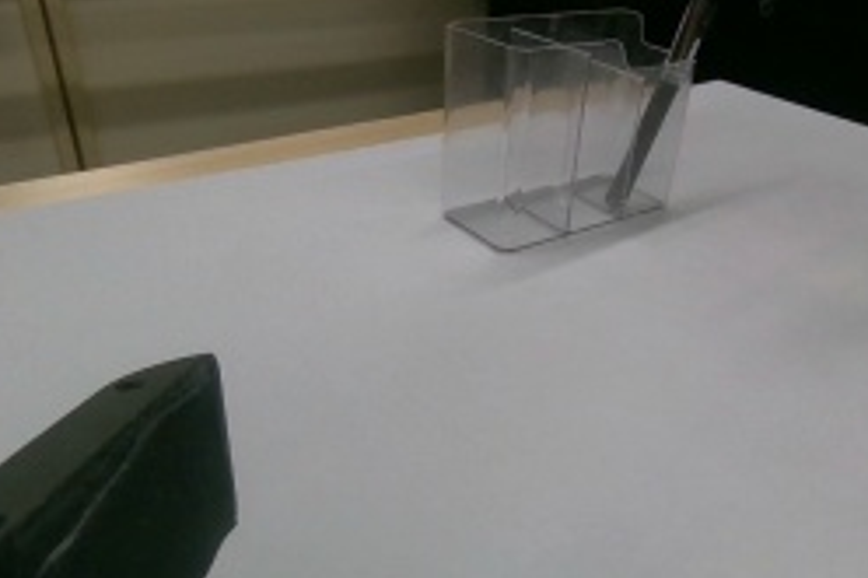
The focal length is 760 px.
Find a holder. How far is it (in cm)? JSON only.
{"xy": [565, 96], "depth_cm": 35.5}
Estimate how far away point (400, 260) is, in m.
0.368
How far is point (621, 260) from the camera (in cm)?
38.5
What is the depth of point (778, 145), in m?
0.566
